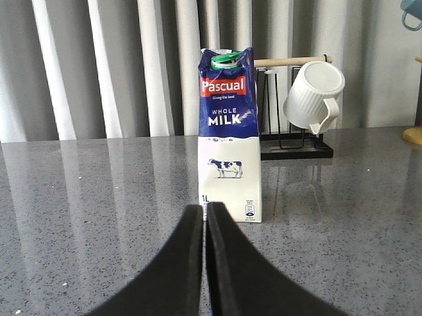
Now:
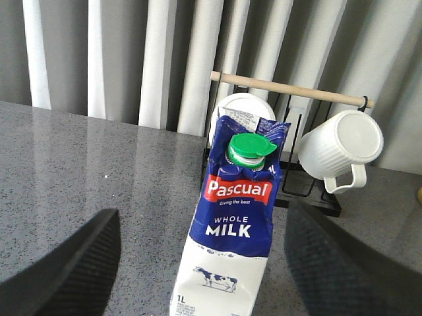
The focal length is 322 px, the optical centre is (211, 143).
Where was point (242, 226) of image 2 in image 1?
[234, 115]
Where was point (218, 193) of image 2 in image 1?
[209, 89]
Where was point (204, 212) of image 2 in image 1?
[204, 108]
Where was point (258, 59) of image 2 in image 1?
hidden
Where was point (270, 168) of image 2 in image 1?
[242, 66]
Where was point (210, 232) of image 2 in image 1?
[211, 122]
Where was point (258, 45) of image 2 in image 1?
[234, 44]
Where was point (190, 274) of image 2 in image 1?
[207, 172]
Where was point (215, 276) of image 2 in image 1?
[225, 163]
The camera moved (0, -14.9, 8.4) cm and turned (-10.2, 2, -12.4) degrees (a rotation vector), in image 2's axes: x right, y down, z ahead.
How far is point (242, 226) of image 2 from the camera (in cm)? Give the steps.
Match in image 1: (234, 115)
Lens distortion: small
With the camera's turn undone = (234, 115) rotated by (10.2, -2, 12.4) degrees = (235, 61)
Shift in y = 61 - 226 = -165 px
Pixels from centre = 61 - 143 = -82 px
Depth = (focal length * move down - pixels from centre * move ahead) / shift = (322 * (-14.9) - (-82) * 8.4) / (-165) = (-4797.8 - (-688.8)) / (-165) = -4109 / (-165) = 24.9 cm
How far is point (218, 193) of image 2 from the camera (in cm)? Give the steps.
Match in image 1: (209, 89)
Lens distortion: small
With the camera's turn undone = (209, 89) rotated by (10.2, -2, 12.4) degrees = (216, 28)
Shift in y = 28 - 193 = -165 px
Pixels from centre = 28 - 143 = -115 px
Depth = (focal length * move down - pixels from centre * move ahead) / shift = (322 * (-14.9) - (-115) * 8.4) / (-165) = (-4797.8 - (-966)) / (-165) = -3831.8 / (-165) = 23.2 cm
